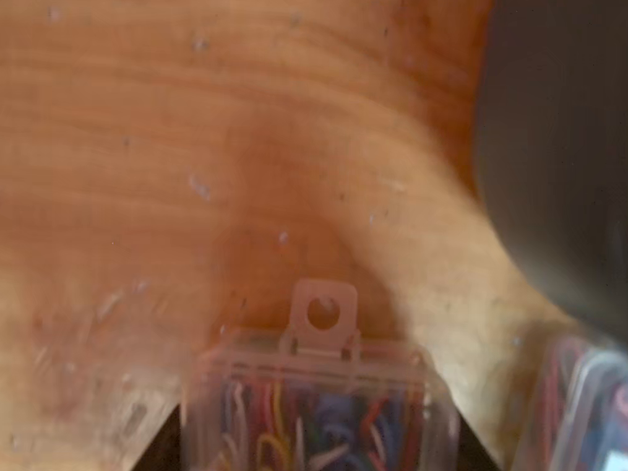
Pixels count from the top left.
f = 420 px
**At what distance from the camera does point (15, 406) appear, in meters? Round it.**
0.10 m from the camera.

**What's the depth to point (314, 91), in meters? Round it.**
0.10 m, roughly.

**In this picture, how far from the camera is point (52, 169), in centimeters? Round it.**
The camera is 10 cm from point (52, 169).

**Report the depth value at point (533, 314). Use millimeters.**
About 108 mm from the camera.

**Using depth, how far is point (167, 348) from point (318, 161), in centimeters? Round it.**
Roughly 6 cm.

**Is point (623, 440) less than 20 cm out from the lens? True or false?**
True

